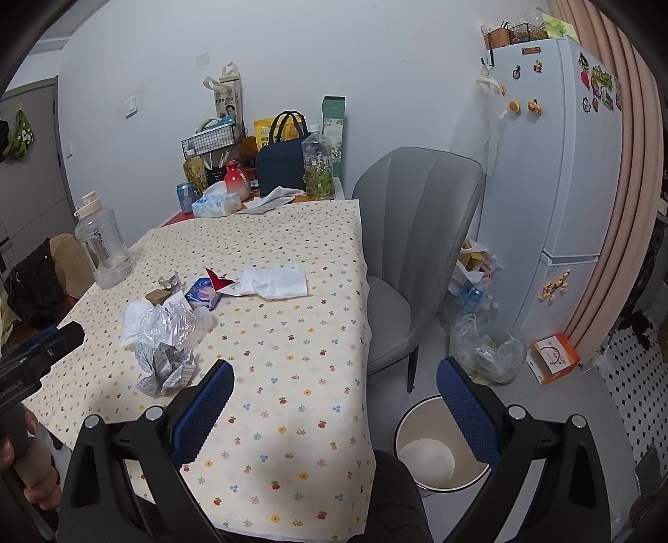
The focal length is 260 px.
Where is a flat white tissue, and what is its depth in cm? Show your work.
Pixel: (274, 282)
Opposite edges: (240, 284), (306, 281)
Apparent span = √((306 − 240)² + (284 − 281)²) = 66 px
Physical span ≈ 10.0 cm
Depth = focal length × physical span / apparent span = 260 × 10.0 / 66 = 39.4 cm
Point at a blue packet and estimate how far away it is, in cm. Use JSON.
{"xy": [203, 295], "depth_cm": 34.5}
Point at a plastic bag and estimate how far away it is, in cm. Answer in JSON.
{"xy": [487, 351], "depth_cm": 87.5}
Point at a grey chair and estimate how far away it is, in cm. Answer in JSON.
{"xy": [413, 234], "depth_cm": 73.1}
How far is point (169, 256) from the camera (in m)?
0.52
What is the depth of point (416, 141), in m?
0.98
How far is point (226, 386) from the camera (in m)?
0.10
